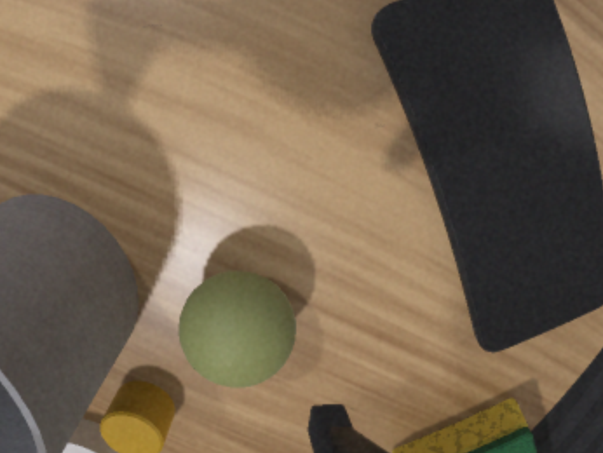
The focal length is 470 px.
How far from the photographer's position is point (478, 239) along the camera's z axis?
0.553ft

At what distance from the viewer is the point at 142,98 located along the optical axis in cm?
15.9

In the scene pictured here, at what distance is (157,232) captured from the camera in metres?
0.177

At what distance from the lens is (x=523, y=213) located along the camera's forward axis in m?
0.165

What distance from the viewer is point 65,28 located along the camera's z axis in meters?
0.149

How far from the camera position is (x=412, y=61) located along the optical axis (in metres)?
0.148

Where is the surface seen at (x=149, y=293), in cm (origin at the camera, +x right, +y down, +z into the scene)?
(-6.3, 2.8, 18.6)

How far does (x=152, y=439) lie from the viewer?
18.3 cm

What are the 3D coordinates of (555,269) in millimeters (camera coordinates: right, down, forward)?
(103, 15, 172)

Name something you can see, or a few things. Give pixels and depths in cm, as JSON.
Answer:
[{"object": "mug", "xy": [20, 317], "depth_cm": 11.1}, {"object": "phone", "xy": [504, 147], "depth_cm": 15.7}, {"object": "cylinder", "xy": [138, 420], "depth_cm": 17.9}, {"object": "ball", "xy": [237, 328], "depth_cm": 14.6}]

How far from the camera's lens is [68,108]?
0.160 metres
